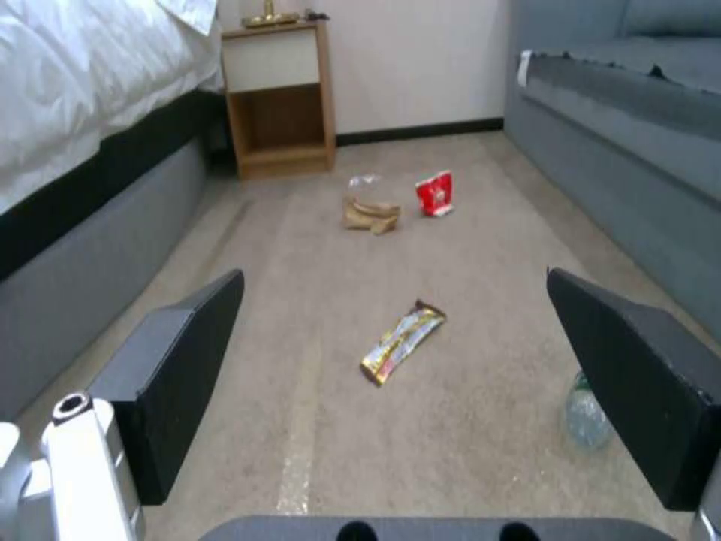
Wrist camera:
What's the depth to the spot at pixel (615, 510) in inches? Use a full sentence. From the viewpoint of this photo, the spot at pixel (615, 510) is 17.7 in away.
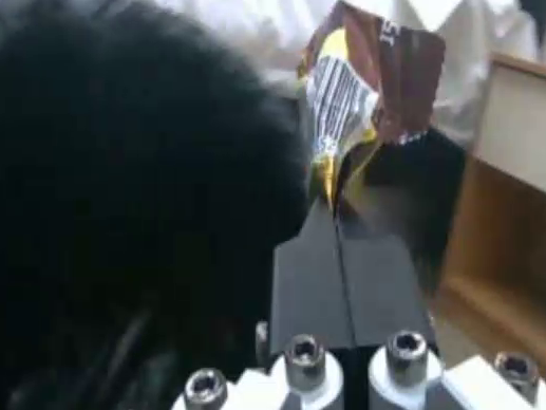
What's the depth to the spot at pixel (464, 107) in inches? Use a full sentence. From the viewpoint of this photo, the spot at pixel (464, 107) is 39.4 in away.
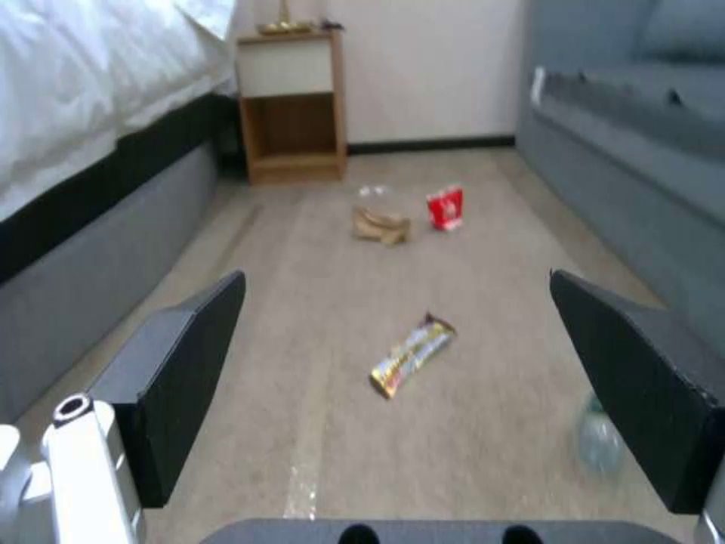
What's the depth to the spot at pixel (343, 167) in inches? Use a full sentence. From the viewpoint of this photo, the spot at pixel (343, 167) is 63.0 in away.
